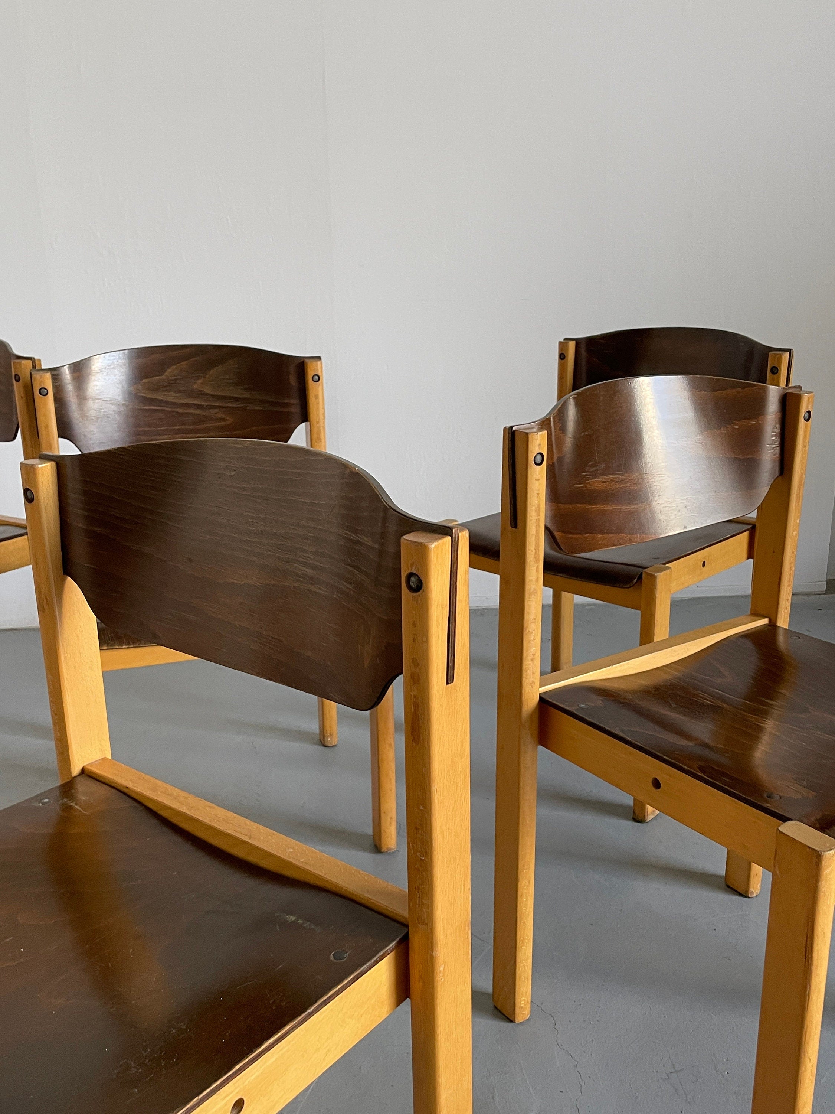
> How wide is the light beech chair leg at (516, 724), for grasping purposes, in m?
0.052 m or so.
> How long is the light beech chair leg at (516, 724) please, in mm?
756 mm end to end.
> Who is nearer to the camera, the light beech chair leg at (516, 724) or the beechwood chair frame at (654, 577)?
The light beech chair leg is nearer.
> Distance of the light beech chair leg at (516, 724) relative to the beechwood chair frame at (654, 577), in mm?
Somewhere around 465 mm.
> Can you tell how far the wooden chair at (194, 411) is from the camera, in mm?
That's 2432 mm.
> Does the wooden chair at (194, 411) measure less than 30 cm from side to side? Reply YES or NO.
NO
